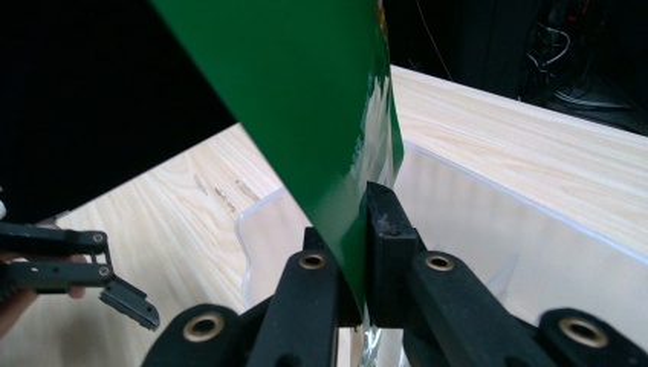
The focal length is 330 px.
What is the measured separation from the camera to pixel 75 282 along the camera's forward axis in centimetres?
19.7

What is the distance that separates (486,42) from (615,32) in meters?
0.529

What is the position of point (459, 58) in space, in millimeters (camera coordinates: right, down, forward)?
(509, -467, 1242)

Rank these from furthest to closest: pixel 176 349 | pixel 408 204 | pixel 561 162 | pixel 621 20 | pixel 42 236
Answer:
pixel 621 20 → pixel 561 162 → pixel 408 204 → pixel 42 236 → pixel 176 349

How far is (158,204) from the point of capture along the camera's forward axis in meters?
0.373

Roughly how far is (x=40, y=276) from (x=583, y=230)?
286 millimetres

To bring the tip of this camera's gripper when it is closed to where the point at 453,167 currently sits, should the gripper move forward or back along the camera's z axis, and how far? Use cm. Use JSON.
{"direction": "forward", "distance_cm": 9.1}

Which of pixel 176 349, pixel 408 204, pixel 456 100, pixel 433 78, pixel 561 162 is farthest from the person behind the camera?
pixel 433 78

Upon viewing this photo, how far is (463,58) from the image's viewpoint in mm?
1228

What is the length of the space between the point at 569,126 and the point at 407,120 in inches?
6.60

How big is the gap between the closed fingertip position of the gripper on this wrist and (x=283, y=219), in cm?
11.6

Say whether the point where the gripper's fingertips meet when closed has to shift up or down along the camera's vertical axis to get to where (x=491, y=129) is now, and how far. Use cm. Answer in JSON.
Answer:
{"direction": "up", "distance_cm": 6.6}

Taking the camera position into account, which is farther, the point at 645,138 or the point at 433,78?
the point at 433,78

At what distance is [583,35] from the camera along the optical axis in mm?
1289

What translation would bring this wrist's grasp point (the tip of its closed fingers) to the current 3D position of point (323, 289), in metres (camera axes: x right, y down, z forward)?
(-0.009, 0.014, -0.049)

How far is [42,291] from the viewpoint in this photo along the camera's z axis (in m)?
0.206

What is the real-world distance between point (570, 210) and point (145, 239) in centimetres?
39.1

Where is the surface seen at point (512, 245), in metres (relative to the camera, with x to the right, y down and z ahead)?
(0.110, 0.036, 0.192)

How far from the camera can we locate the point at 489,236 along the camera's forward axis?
204 mm

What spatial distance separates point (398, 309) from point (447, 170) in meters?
0.149

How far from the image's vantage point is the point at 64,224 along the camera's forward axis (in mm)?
379

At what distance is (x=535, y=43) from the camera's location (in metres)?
1.196

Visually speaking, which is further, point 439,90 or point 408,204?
point 439,90

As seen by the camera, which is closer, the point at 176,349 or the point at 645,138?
the point at 176,349

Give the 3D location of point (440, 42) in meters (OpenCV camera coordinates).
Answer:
(0.448, -0.540, 1.264)

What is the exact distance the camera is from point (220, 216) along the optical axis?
1.112ft

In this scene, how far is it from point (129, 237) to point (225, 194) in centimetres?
10.6
